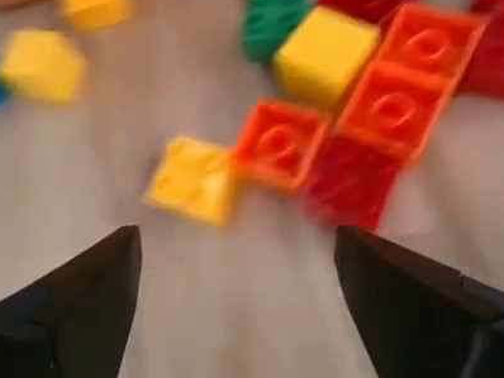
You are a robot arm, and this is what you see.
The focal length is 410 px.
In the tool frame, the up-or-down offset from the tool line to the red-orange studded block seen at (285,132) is 1 cm up.
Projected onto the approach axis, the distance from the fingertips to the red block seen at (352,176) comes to 5 cm.
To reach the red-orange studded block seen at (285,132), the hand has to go right.
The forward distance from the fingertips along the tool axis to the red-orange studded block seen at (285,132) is 7 cm.
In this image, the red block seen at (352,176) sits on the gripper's right.
